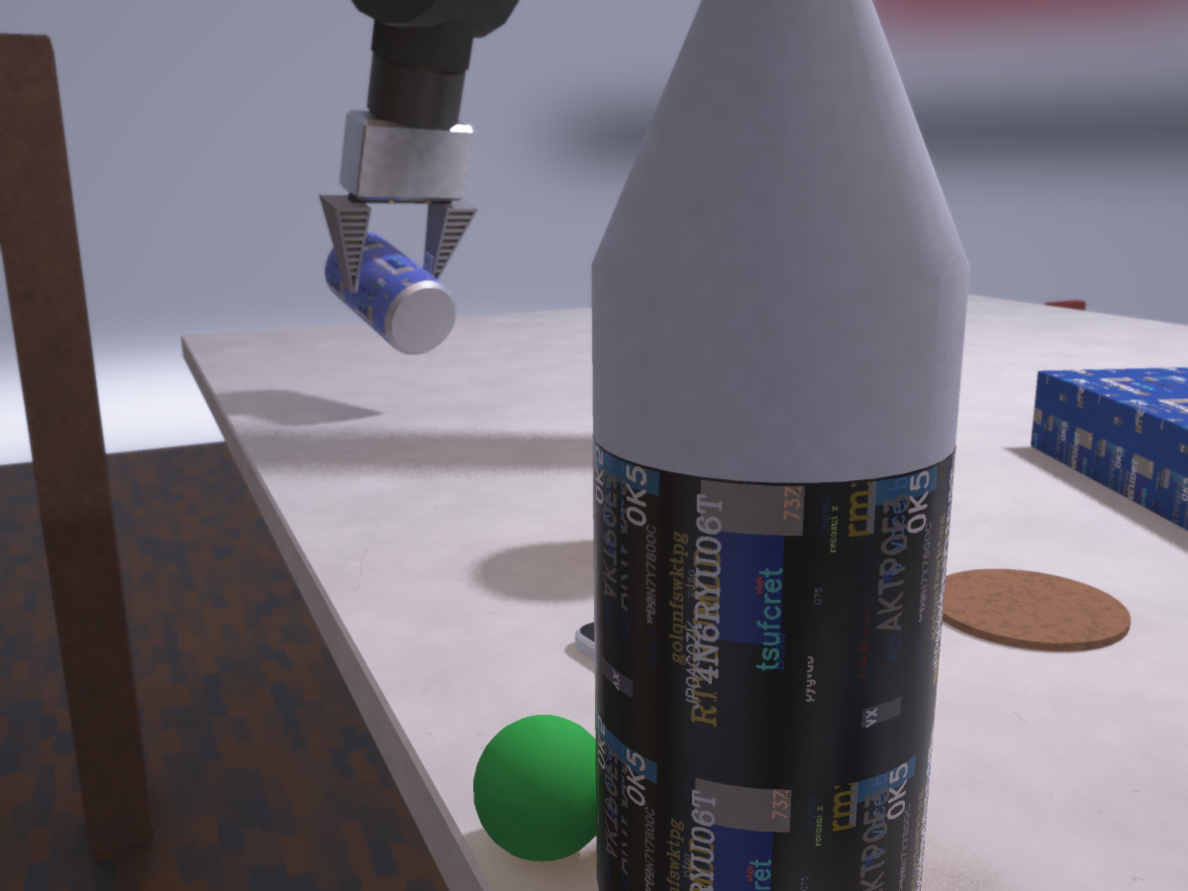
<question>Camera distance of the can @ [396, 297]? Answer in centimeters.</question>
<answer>Estimated at 85.2 centimeters.</answer>
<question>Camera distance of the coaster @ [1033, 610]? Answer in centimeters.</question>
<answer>Estimated at 49.7 centimeters.</answer>
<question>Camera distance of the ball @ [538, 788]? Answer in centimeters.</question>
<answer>Estimated at 30.8 centimeters.</answer>
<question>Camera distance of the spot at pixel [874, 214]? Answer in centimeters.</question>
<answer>Estimated at 18.8 centimeters.</answer>
